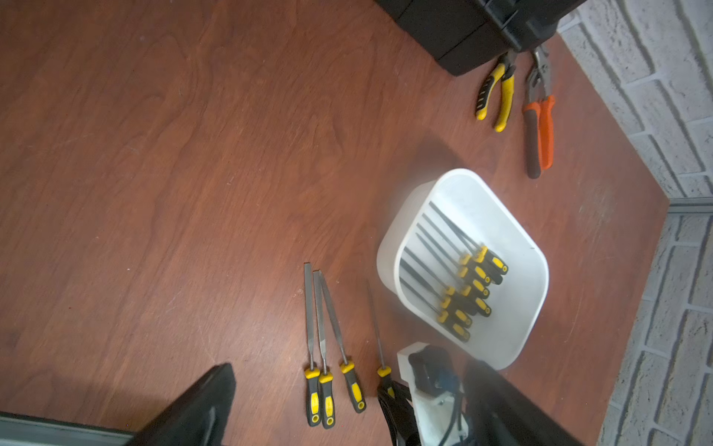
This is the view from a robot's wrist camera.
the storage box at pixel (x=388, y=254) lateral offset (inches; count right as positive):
+1.6
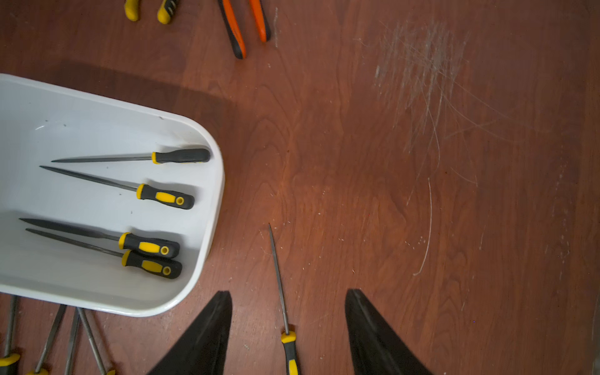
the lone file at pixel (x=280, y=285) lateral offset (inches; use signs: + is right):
-0.6
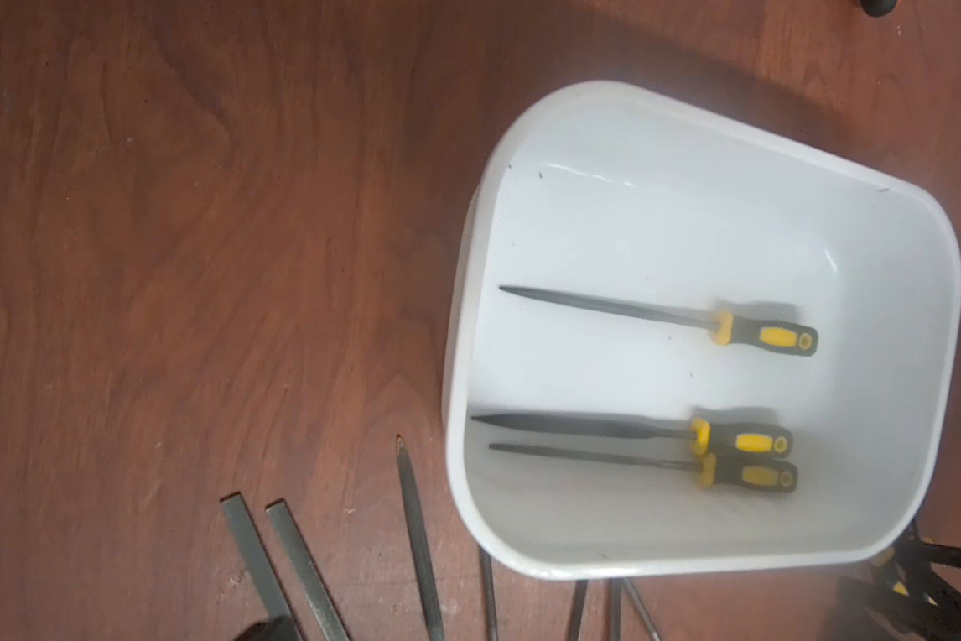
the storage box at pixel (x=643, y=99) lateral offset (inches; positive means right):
+1.1
